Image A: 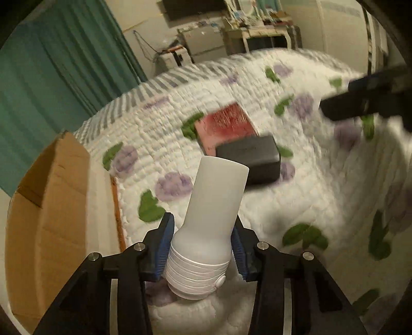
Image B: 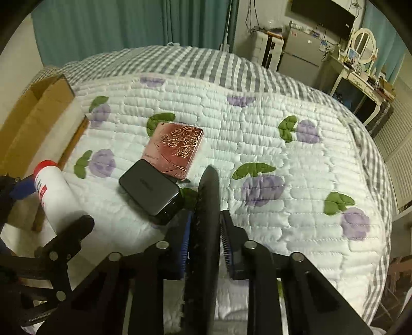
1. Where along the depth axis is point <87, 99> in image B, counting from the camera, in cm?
21.9 cm
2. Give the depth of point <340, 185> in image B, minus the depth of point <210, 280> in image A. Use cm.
5.0 cm
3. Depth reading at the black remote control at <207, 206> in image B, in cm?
11.5 cm
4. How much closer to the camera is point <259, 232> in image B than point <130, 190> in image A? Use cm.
5.6 cm
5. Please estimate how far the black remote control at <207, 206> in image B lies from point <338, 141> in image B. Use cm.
22.6 cm
